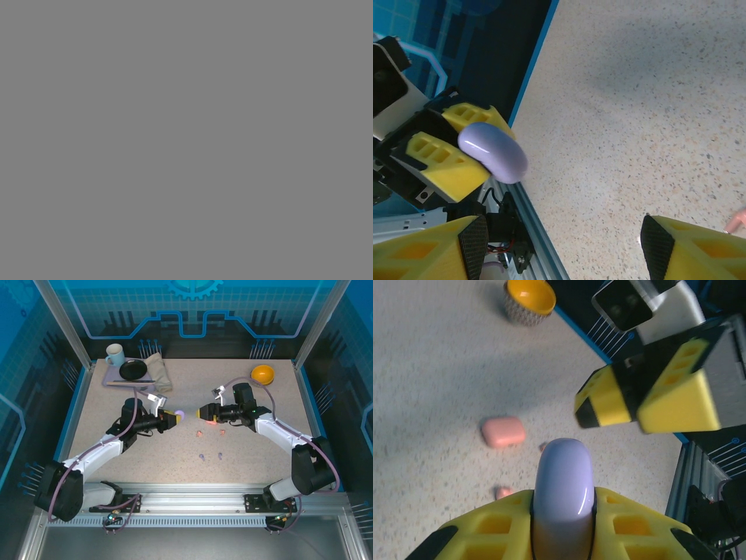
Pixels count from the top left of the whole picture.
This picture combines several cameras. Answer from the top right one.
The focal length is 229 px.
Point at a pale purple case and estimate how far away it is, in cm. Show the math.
Pixel: (493, 152)
Endpoints: (465, 126), (523, 174)
Size in pixels = sqrt((523 - 465)**2 + (174 - 126)**2) = 75 px
Physical size ~ 4.6 cm
Distance from the camera = focal length * physical size / size in pixels = 229 * 4.6 / 75 = 14.0 cm
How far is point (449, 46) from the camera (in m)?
0.601
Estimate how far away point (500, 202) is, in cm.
63.9
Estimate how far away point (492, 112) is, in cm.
17.2
